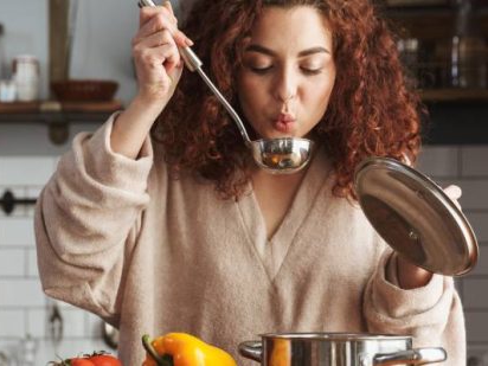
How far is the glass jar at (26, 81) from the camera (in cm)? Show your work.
Edge pixels: (25, 54), (27, 101)
True size: about 14.6 cm
Apparent size = sqrt((27 - 25)^2 + (101 - 54)^2) = 47 px
Focal length: about 1310 px
Depth = focal length * true size / apparent size = 1310 * 14.6 / 47 = 406.9 cm
